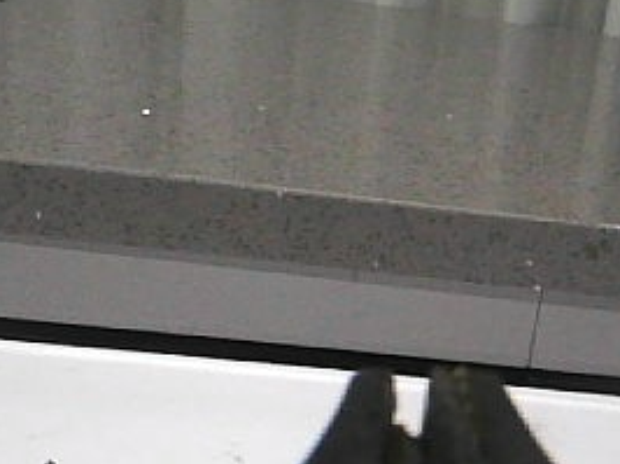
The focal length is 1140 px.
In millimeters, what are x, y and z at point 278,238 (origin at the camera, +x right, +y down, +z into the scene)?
(-16, 3, 582)

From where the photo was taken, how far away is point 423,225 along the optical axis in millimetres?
573

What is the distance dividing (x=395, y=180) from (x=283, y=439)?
152 millimetres

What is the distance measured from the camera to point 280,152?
2.074 feet

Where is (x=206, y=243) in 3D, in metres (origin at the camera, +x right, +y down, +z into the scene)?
(-0.052, 0.006, 0.586)

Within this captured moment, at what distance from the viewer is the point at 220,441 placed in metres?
0.529

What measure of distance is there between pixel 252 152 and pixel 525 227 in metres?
0.156

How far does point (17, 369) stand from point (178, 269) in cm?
8.9

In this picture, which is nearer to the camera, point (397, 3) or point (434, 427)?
point (434, 427)

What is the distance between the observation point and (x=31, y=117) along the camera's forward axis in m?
0.643

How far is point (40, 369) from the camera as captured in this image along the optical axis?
0.579m

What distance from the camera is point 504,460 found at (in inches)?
3.93

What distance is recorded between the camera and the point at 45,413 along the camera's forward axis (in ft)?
1.768

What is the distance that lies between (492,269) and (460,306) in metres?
0.030

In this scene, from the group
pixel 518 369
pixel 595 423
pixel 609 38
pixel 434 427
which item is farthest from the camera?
pixel 609 38

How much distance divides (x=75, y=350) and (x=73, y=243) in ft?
0.181

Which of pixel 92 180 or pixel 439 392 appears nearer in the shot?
pixel 439 392

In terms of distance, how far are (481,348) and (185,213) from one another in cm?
17.1

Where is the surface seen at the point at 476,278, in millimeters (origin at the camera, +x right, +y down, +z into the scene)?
(86, 24, 583)

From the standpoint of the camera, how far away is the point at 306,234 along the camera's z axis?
579mm

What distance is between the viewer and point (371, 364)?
24.21 inches

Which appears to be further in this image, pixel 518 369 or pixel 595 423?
pixel 518 369

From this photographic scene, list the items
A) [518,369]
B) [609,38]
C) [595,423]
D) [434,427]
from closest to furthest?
[434,427] → [595,423] → [518,369] → [609,38]
